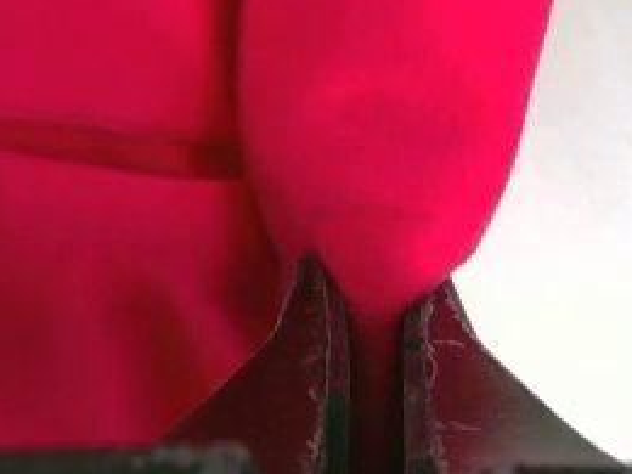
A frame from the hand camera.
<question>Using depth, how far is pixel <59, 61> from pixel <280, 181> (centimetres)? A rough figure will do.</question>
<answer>4 cm</answer>
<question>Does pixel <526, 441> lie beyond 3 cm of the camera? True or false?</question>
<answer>true</answer>
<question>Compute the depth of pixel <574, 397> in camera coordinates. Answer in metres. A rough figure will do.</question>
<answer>0.19 m</answer>
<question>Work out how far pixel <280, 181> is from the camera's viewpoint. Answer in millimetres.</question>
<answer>140 mm</answer>
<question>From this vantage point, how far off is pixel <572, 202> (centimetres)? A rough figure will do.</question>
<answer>18 cm</answer>
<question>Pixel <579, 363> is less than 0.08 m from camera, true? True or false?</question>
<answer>false</answer>
